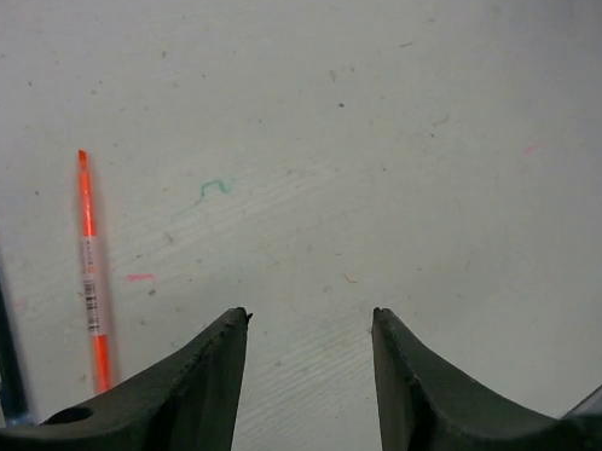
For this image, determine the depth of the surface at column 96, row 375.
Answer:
Around 23.3cm.
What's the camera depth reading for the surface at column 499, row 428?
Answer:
Around 6.0cm.
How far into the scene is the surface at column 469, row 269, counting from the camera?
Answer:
Around 30.0cm.
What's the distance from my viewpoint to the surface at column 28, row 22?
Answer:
Around 26.0cm.
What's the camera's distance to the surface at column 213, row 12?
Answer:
Around 28.9cm.
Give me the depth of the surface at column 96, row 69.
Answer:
Around 26.5cm.
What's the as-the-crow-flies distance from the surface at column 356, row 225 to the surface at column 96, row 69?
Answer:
Around 16.7cm.
